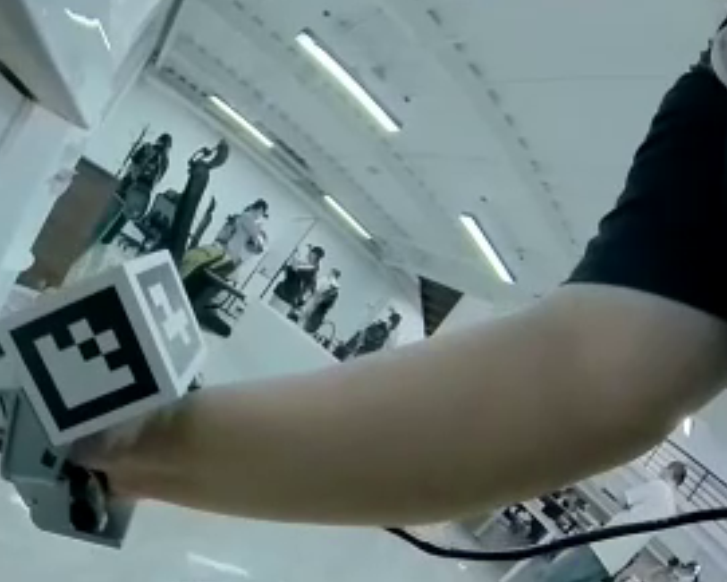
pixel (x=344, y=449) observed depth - 18 cm
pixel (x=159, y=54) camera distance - 475 cm
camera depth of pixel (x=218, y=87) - 502 cm
